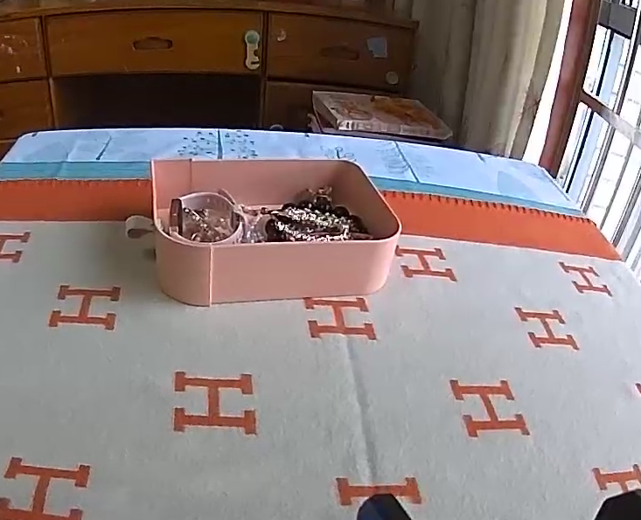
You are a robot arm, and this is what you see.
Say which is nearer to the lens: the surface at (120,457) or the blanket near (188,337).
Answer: the surface at (120,457)
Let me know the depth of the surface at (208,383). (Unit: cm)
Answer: ~30.3 cm
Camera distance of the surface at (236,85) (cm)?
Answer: ~132.2 cm
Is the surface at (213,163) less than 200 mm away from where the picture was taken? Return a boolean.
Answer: false
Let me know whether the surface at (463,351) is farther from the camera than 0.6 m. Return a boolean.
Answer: false
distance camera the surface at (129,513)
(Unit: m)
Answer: ~0.226 m
